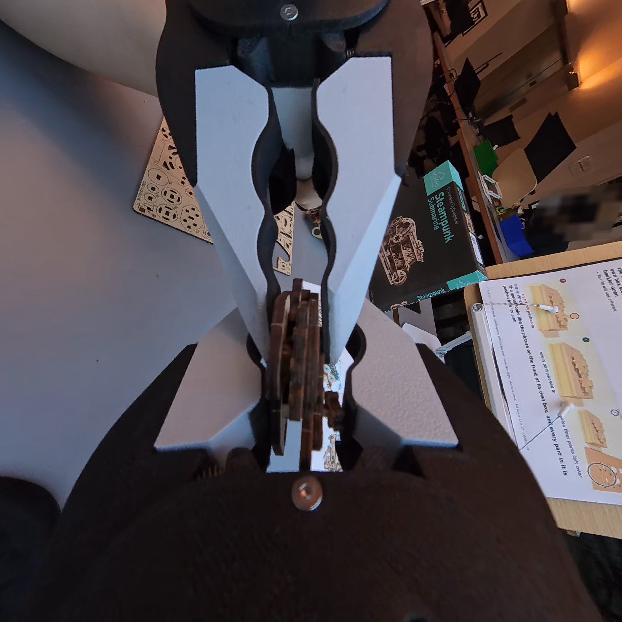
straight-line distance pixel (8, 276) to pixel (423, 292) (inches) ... 17
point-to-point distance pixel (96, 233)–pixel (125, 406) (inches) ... 6
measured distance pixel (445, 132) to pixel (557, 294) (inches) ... 98
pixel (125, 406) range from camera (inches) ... 8
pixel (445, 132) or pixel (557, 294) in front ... pixel (557, 294)
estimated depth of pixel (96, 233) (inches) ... 9
